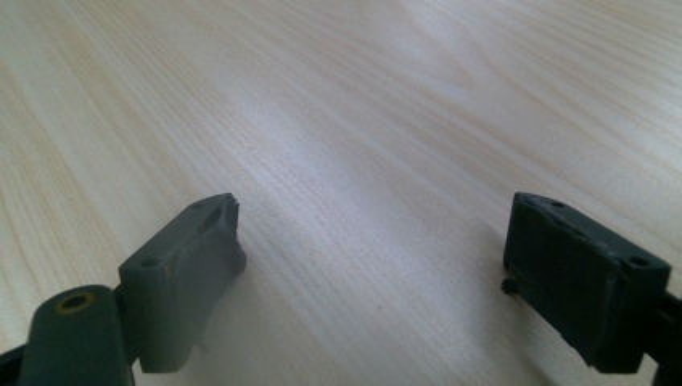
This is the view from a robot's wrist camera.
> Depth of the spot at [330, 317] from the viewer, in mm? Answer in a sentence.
The camera sees the spot at [330, 317] at a depth of 97 mm.
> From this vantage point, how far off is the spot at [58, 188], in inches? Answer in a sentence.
In this image, the depth of the spot at [58, 188] is roughly 4.6 in.
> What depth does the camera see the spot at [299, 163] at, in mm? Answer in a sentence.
The estimated depth of the spot at [299, 163] from the camera is 122 mm.
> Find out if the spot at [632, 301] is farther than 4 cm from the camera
Yep
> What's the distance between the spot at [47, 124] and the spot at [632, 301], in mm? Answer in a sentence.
The straight-line distance between the spot at [47, 124] and the spot at [632, 301] is 180 mm.
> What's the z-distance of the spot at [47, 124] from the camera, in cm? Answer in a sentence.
The camera sees the spot at [47, 124] at a depth of 13.0 cm.
